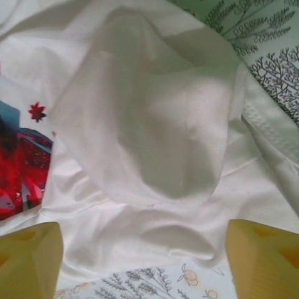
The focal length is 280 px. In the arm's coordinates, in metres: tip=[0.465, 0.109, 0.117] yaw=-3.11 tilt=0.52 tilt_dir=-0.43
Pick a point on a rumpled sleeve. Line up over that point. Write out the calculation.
Rumpled sleeve: pixel (153, 135)
Where the gripper would land: (188, 181)
Error right in the picture ≈ -0.018 m
Error up in the picture ≈ 0.022 m
Picture right, in the arm's axes = (cos(yaw), sin(yaw)) = (cos(-3.11), sin(-3.11)) = (-1.000, -0.032)
Picture up, in the arm's axes = (-sin(yaw), cos(yaw)) = (0.032, -1.000)
Move = error right × picture right + error up × picture up = -0.018 × (-1.000, -0.032) + 0.022 × (0.032, -1.000) = (0.019, -0.021) m
Goal = tip + move = (0.465, 0.109) + (0.019, -0.021) = (0.484, 0.088) m
Length of the move = √(0.019² + (-0.021)²) = 0.028 m
Already lined up (within 0.02 m)? 0.028 ≥ 0.02, so no
